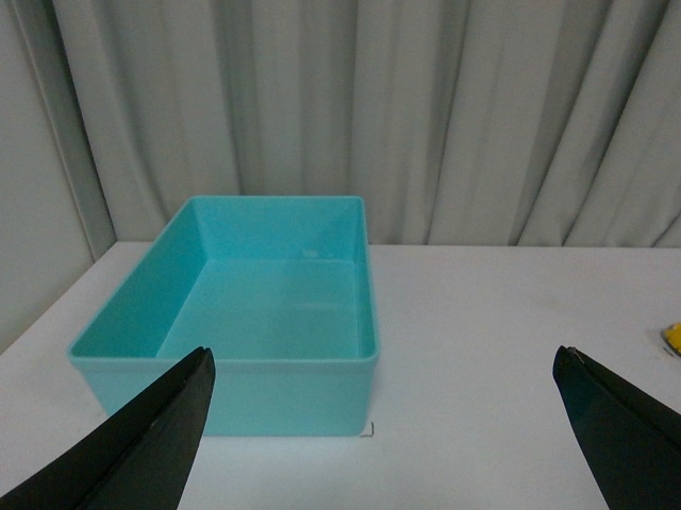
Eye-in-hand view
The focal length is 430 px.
**Question:** If the gripper were to line up with the teal bin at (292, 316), would it shift left or right?
**Answer:** Left.

**Question:** Along the viewing direction, how far away is the teal bin in m?
**Answer:** Approx. 0.525 m.

